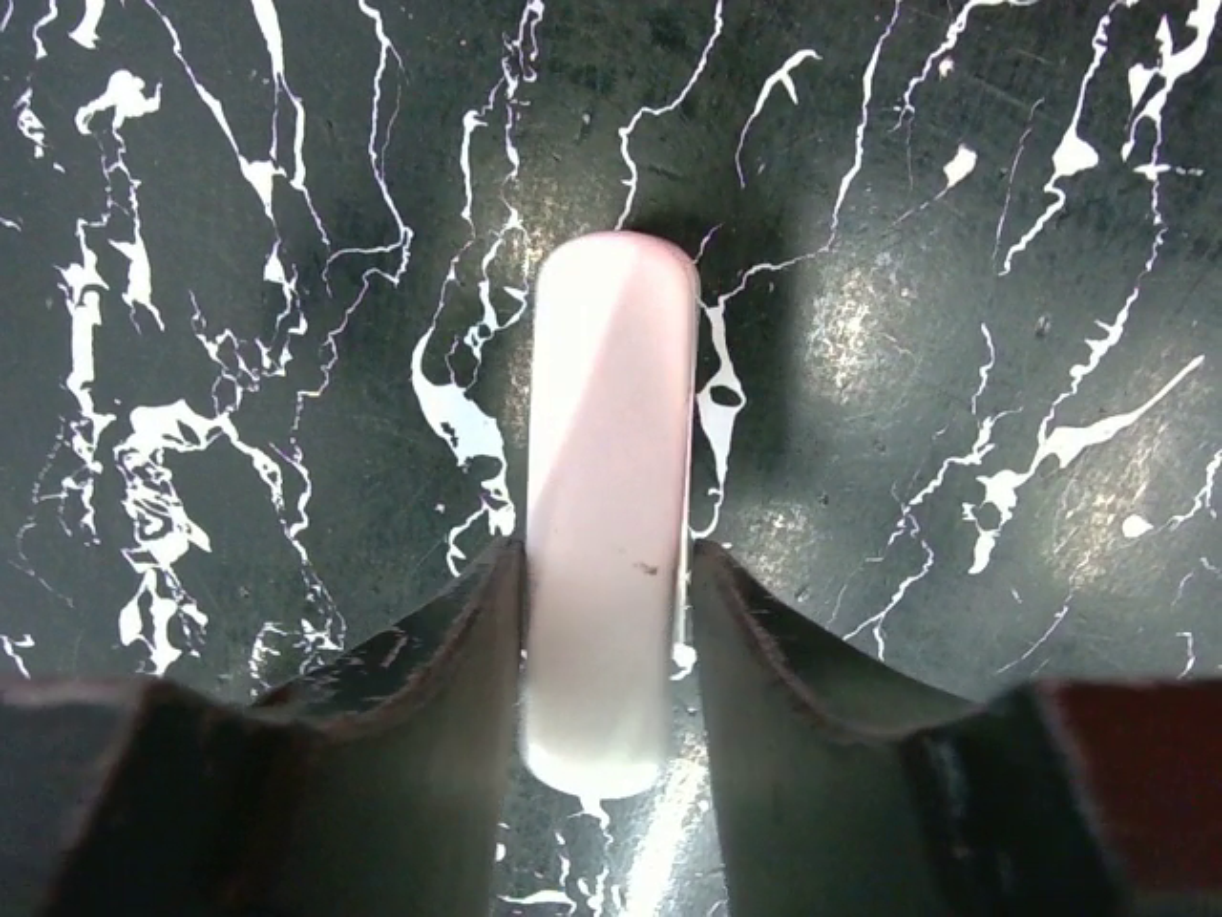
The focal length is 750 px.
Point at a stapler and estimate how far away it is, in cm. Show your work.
Position in the image: (608, 476)
Edges: (600, 800), (619, 232)
Span in the image = sqrt((619 - 600)^2 + (800 - 232)^2) = 568 px
Actual span ≈ 10.7 cm
Distance from the camera = focal length * actual span / span in the image = 750 * 10.7 / 568 = 14.1 cm
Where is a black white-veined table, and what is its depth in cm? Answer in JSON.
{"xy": [995, 230], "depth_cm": 15.1}
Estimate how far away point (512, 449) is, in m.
0.18
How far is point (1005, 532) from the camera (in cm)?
17.3
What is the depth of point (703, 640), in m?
0.12
